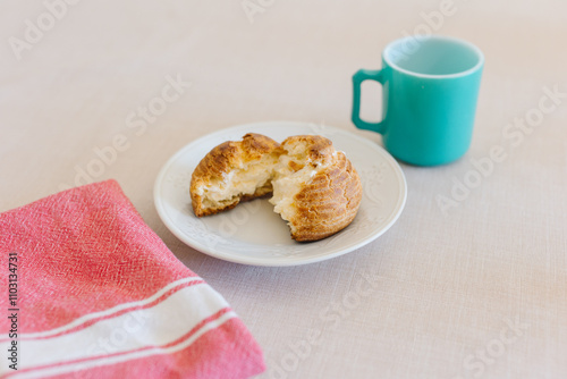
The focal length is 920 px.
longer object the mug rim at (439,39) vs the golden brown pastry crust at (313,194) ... the golden brown pastry crust
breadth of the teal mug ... 10.6 cm
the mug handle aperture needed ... 2.9 cm
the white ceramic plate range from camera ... 70.4 cm
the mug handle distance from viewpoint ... 78.1 cm
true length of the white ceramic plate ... 18.6 cm
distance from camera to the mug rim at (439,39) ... 77.5 cm
